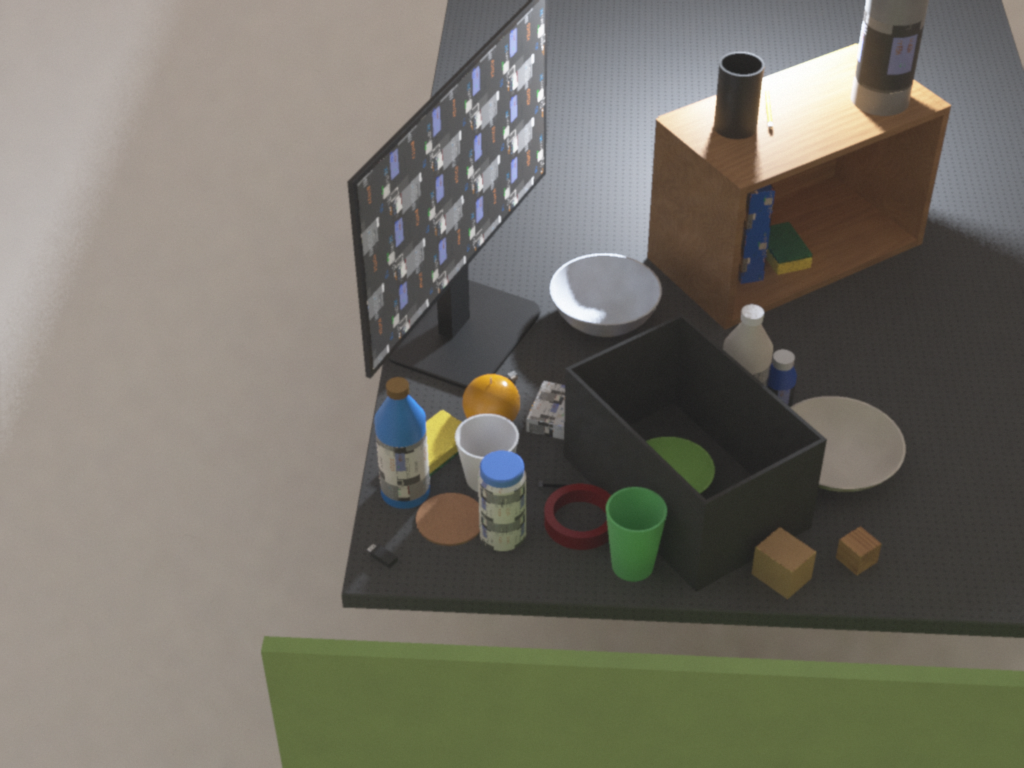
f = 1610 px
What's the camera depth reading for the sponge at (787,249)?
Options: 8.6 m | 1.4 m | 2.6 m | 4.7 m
2.6 m
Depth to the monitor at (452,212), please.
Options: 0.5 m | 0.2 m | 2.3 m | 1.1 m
2.3 m
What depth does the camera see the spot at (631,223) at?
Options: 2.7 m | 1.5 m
2.7 m
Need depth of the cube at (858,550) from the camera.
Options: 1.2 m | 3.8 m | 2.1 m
2.1 m
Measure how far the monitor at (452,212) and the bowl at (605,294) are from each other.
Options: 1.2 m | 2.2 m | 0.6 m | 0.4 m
0.4 m
